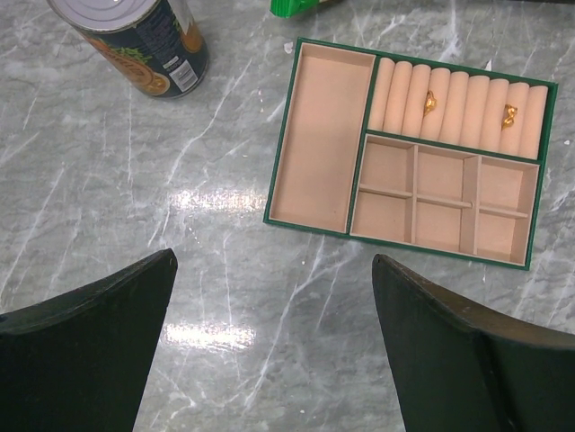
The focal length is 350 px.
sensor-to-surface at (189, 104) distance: 309mm.
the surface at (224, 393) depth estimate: 298mm.
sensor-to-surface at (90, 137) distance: 309mm.
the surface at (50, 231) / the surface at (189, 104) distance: 165mm.
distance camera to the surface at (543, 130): 287mm.
